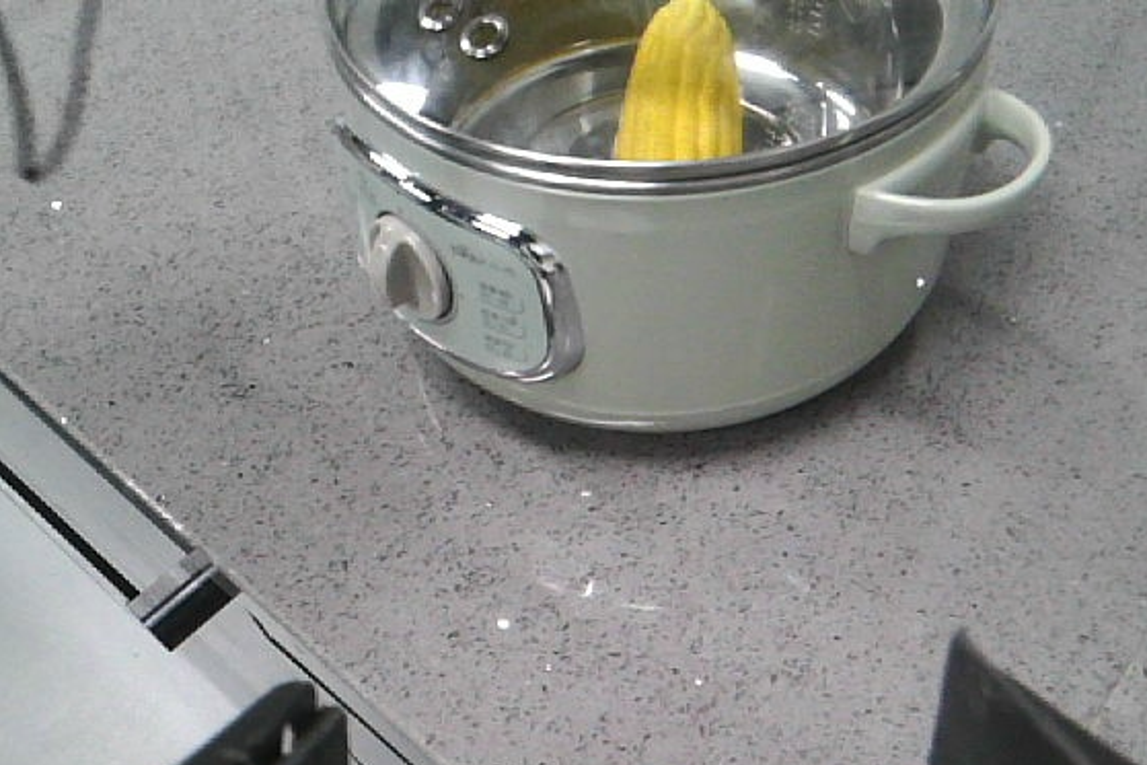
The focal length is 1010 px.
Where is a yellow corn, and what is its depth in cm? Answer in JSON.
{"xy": [681, 85], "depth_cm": 39.7}
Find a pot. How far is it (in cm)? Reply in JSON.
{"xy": [745, 270], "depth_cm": 32.2}
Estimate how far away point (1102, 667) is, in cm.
34.8
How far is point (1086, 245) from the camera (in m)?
0.470
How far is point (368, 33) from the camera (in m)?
0.358
